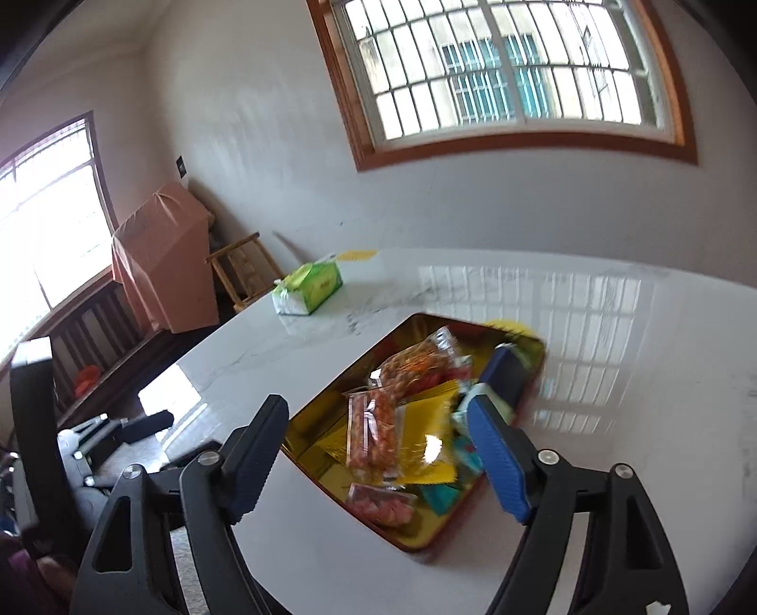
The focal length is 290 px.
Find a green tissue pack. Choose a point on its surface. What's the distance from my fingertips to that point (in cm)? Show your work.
Where the fingertips would meet: at (379, 402), depth ~ 12.9 cm
Green tissue pack: at (298, 295), depth ~ 54.3 cm
Ahead = object depth - fingertip depth = 54.3 - 12.9 = 41.4 cm
Right of the fingertips ~ -15.2 cm
Down from the fingertips ~ -8.6 cm
Distance = sqrt(ahead**2 + right**2 + down**2) = sqrt(41.4**2 + (-15.2)**2 + (-8.6)**2) = 44.9 cm
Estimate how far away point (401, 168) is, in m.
1.140
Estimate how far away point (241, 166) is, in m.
1.576
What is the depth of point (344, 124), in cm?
112.4
